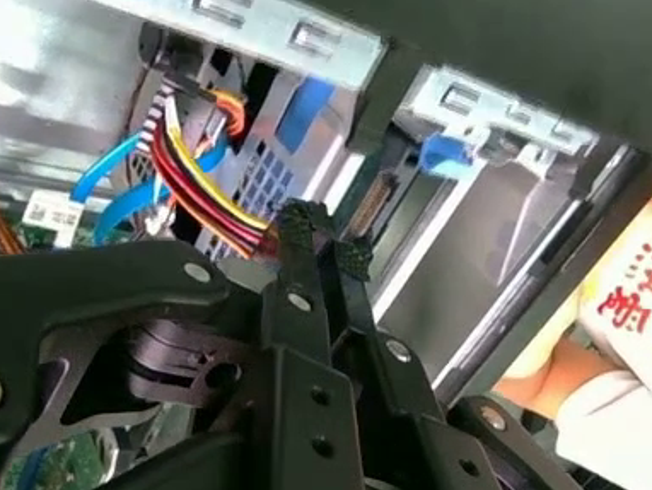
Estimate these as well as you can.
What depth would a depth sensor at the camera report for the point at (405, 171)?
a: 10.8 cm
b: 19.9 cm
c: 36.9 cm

b

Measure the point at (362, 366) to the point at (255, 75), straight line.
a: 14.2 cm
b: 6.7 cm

a

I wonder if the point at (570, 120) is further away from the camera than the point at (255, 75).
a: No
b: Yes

a

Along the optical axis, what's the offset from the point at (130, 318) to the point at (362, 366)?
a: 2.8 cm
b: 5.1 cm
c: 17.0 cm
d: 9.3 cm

a

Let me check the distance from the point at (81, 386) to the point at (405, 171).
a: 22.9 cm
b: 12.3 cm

b

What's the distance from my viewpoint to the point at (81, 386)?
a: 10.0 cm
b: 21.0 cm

a

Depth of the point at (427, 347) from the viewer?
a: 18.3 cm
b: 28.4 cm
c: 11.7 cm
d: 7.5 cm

b

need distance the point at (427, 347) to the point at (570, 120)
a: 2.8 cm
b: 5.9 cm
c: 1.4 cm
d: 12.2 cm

d

